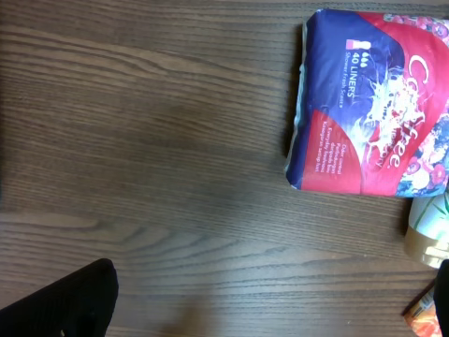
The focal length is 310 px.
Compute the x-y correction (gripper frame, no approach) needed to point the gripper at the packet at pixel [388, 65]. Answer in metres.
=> right: 0.082 m, up: 0.044 m
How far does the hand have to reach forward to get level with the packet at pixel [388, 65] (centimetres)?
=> 14.8 cm
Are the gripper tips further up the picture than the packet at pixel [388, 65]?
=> no
